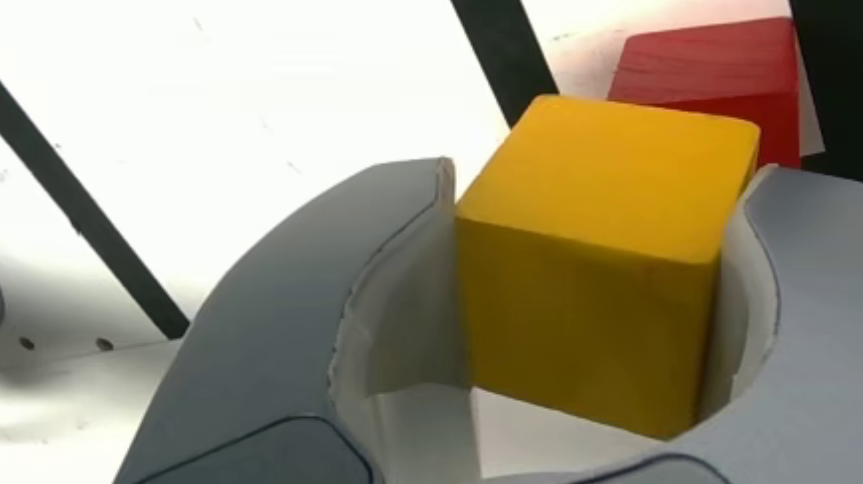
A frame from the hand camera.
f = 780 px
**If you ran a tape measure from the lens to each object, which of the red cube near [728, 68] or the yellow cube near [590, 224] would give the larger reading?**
the red cube

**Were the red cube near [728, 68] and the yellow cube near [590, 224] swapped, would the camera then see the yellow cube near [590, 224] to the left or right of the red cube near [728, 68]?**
right

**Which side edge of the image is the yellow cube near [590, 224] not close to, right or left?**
left

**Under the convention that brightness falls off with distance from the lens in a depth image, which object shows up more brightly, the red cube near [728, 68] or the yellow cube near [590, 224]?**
the yellow cube

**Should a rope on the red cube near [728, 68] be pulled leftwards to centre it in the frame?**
yes

